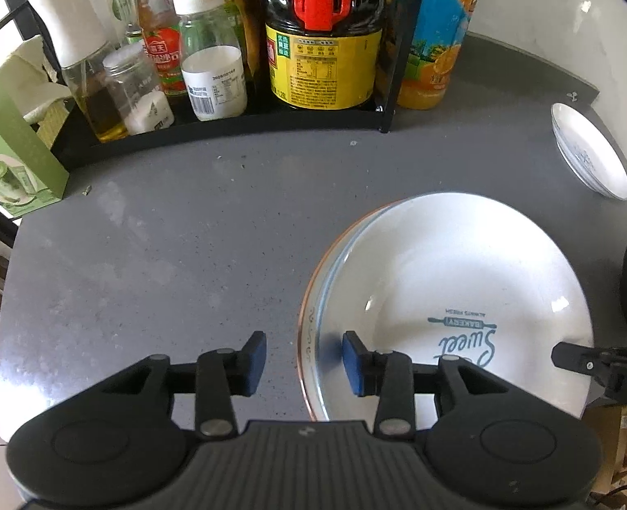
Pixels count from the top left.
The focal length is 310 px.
In this photo, of the spot at pixel x=338, y=284 and the spot at pixel x=391, y=105, the one closer to the camera is the spot at pixel x=338, y=284.
The camera sees the spot at pixel x=456, y=84 at a depth of 12.9 inches.
Looking through the camera, the spot at pixel x=57, y=296 is about 7.6 inches away.
Judging by eye, the spot at pixel x=128, y=199 is 9.2 inches from the camera.
